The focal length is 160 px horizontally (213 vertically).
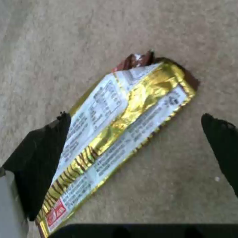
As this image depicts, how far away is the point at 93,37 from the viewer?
19.6 centimetres

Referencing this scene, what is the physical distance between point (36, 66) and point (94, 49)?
0.097 meters

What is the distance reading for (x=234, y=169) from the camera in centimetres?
8.7

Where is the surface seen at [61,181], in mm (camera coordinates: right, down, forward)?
(-60, 49, 168)

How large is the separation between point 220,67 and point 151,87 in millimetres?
61

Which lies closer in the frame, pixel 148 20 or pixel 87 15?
pixel 148 20

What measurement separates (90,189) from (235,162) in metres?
0.128

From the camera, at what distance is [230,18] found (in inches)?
5.43

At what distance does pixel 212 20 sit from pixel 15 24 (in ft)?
0.932

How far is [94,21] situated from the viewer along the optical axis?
0.198m

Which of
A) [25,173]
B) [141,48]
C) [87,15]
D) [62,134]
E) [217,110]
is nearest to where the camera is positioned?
[25,173]

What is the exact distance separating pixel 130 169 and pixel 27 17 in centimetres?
23.8

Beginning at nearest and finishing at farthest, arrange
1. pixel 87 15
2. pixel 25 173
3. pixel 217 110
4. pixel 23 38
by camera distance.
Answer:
pixel 25 173 < pixel 217 110 < pixel 87 15 < pixel 23 38

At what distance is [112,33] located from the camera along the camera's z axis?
18.5 cm

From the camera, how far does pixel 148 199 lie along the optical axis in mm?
148

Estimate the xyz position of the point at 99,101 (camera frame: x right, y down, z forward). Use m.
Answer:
(-0.018, -0.013, 0.156)

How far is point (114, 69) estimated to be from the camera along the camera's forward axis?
0.176 m

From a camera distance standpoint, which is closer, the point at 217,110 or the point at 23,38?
the point at 217,110

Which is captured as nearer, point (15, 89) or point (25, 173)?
point (25, 173)

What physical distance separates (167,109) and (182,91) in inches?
0.66

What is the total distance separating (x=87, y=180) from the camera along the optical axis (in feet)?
0.540

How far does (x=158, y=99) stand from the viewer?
5.52 inches

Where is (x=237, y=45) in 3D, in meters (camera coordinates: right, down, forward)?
(0.101, -0.047, 0.133)
